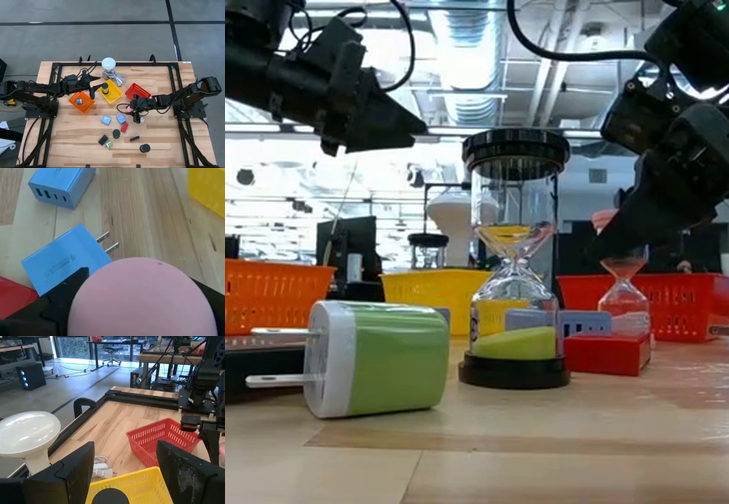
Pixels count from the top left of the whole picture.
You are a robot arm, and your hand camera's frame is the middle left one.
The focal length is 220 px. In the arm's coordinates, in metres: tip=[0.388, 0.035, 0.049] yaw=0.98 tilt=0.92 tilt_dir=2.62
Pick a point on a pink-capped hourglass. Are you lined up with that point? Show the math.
Pink-capped hourglass: at (142, 302)
Spot straight below the gripper: (128, 308)
Offset right in the picture ≈ 0.003 m
Offset up in the picture ≈ -0.024 m, ignoring height (the point only appears above the landing spot because of the viewpoint)
Picture right, in the arm's axes = (cos(yaw), sin(yaw)) = (cos(0.98), sin(0.98)) = (0.557, 0.830)
Picture up, in the arm's axes = (-sin(yaw), cos(yaw)) = (-0.830, 0.557)
Move = offset right × picture right + offset up × picture up = 0.003 × (0.557, 0.830) + (-0.024) × (-0.830, 0.557) = (0.022, -0.011) m
Target = tip + move = (0.388, 0.035) + (0.022, -0.011) = (0.410, 0.024) m
Length of the move = √(0.022² + (-0.011)²) = 0.025 m
Lined up (within 0.02 m)? 0.025 ≥ 0.02, so no
